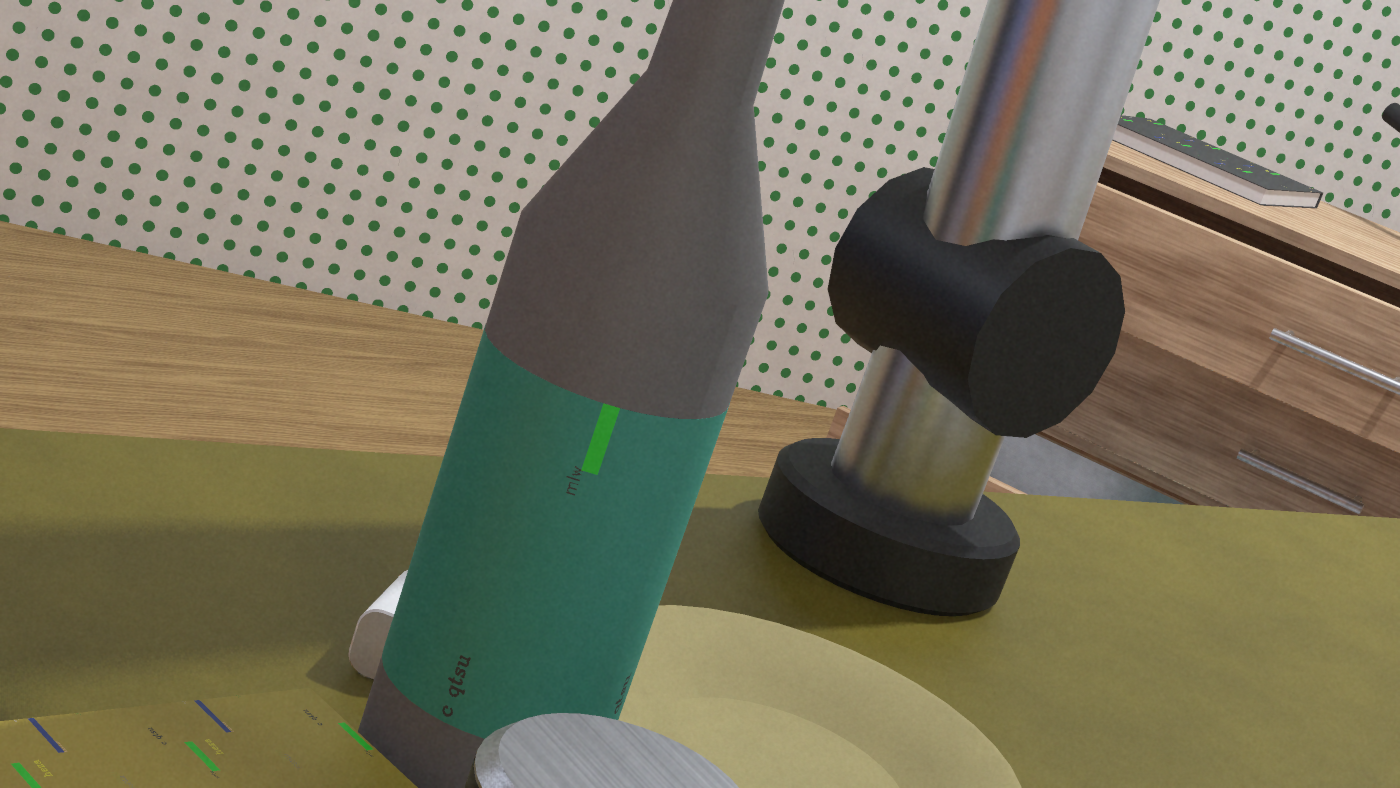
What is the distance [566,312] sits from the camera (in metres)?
0.627

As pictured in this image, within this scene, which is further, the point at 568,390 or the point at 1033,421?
the point at 1033,421

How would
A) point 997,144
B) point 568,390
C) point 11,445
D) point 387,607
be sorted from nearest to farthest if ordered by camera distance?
point 568,390 < point 387,607 < point 11,445 < point 997,144

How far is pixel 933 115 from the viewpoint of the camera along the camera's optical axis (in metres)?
3.407

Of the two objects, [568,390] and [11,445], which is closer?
[568,390]

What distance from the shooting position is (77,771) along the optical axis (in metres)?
0.600

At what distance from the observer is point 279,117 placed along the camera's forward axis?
3141 mm

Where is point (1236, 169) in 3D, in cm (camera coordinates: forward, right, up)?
(225.8, 53.9, 22.6)

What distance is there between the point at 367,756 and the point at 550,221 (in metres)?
0.166

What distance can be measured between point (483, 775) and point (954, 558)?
1.742 feet

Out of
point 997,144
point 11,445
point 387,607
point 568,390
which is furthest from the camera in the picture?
point 997,144

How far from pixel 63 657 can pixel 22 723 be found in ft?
0.317

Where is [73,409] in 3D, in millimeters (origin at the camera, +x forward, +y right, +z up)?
(2560, -714, -18)

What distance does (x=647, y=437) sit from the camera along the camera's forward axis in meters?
0.637

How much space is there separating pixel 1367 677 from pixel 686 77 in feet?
2.068

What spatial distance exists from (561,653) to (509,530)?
0.134 ft

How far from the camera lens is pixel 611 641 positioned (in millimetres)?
663

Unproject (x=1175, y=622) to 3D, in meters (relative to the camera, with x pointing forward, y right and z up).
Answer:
(1.093, 0.231, -0.111)

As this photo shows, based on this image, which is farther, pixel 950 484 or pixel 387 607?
pixel 950 484

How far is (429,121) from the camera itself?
3200mm

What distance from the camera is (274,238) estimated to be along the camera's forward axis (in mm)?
3204

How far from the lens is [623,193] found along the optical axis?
62.4cm

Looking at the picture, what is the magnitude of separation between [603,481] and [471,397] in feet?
0.161
